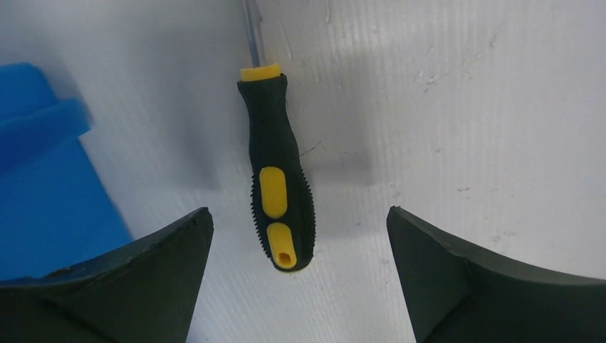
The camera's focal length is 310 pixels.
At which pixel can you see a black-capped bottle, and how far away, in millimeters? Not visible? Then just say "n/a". n/a
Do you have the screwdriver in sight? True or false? True
